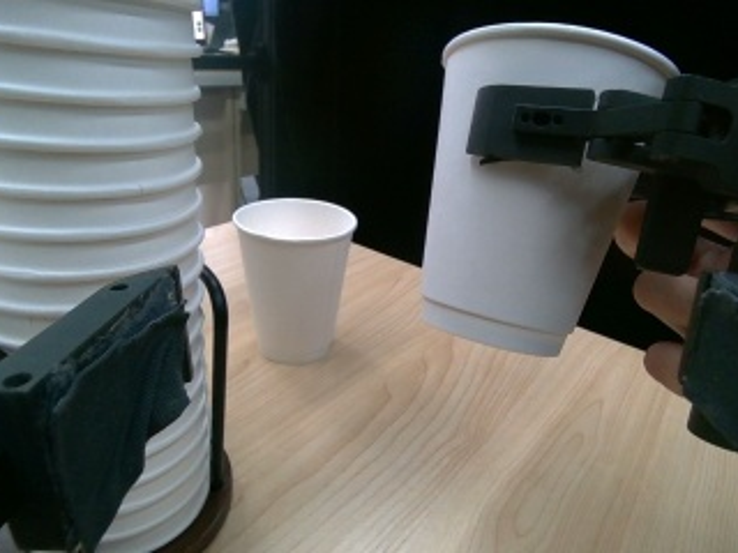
camera-to-point at (x=125, y=434) distance - 2.9 inches
which farther the point at (x=111, y=411) vs the point at (x=494, y=47) - the point at (x=494, y=47)
far object the point at (x=529, y=496) vs the point at (x=132, y=245) - the point at (x=529, y=496)
the point at (x=540, y=118) camera depth - 6.1 inches
the point at (x=667, y=367) depth (from camera) - 7.0 inches
